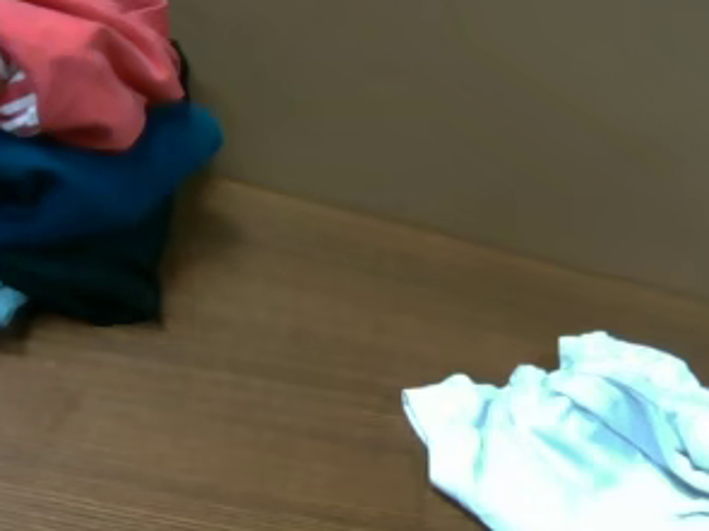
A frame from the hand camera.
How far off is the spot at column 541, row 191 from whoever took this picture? 60.8 centimeters
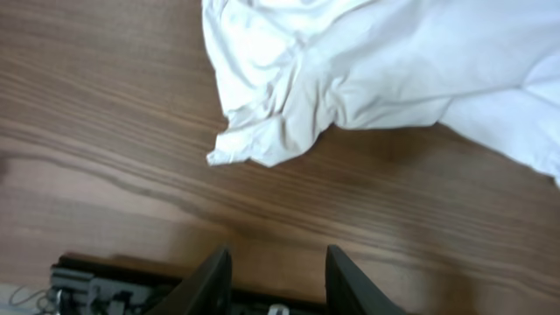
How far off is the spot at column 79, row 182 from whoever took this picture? 32.3 centimeters
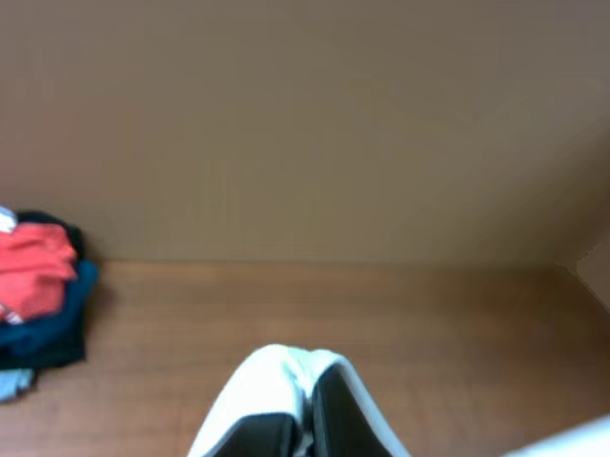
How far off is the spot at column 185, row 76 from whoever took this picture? 57.1 centimeters
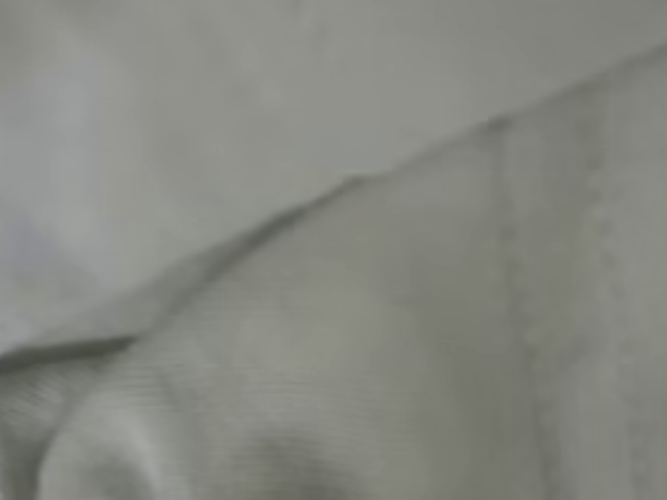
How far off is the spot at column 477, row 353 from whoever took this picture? 8.1 centimeters
